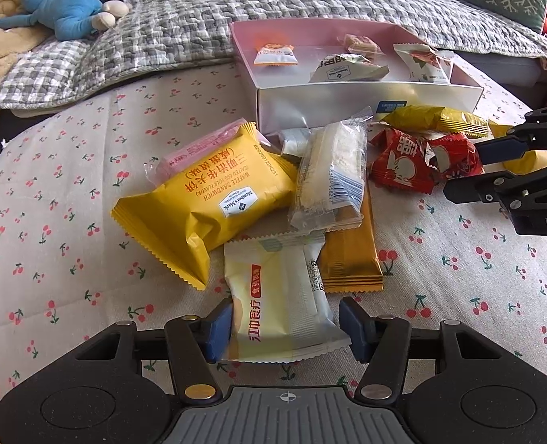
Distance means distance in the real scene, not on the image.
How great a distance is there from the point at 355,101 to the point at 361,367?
21.0 cm

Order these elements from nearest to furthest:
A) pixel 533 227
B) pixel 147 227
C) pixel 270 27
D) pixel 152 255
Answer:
pixel 533 227, pixel 147 227, pixel 152 255, pixel 270 27

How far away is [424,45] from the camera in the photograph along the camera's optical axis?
25.7cm

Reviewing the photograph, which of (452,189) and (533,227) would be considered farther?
(452,189)

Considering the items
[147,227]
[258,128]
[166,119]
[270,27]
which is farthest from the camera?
[270,27]

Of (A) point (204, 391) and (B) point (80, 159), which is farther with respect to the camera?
(B) point (80, 159)

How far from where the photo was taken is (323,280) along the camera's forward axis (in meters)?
0.17

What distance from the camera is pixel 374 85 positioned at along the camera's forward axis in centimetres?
23.0

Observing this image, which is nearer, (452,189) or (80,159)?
(452,189)

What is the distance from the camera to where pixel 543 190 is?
107 millimetres

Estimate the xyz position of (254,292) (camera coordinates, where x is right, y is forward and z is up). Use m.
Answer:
(-0.009, 0.143, -0.034)

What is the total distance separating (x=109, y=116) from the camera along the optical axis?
0.30m

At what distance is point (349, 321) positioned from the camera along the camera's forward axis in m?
0.11

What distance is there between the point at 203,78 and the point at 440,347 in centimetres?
36.8

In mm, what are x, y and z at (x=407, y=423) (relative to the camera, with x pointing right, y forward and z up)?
(27, 47, -41)

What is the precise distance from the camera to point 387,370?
0.217 feet

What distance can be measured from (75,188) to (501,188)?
0.33 metres

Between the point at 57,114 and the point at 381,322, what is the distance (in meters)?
0.44

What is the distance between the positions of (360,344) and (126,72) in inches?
15.40

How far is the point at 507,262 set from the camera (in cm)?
16.9

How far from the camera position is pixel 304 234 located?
6.71 inches

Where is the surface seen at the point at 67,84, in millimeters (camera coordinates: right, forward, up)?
(-310, 336, 206)

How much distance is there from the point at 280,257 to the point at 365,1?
0.47 metres
